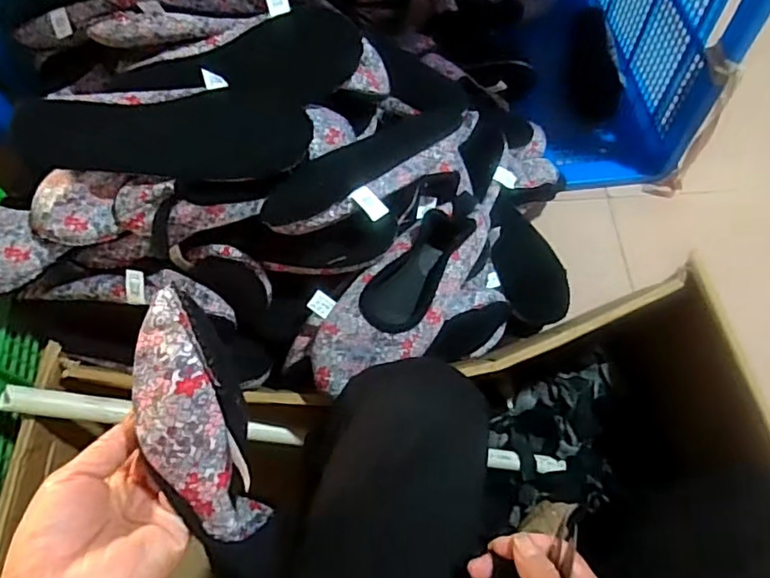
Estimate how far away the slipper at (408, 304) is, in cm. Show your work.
Edges: (308, 354), (506, 300)
Physical span across the view ≈ 21.3 cm
Span in the image = √((506 - 308)² + (354 - 300)²) = 205 px
Focal length ≈ 590 px
Distance = focal length × physical span / span in the image = 590 × 21.3 / 205 = 61.3 cm
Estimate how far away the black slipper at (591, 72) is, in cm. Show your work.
Edges: (575, 13), (605, 121)
Physical span across the view ≈ 22.4 cm
Span in the image = √((605 - 575)² + (121 - 13)²) = 112 px
Distance = focal length × physical span / span in the image = 590 × 22.4 / 112 = 118.0 cm
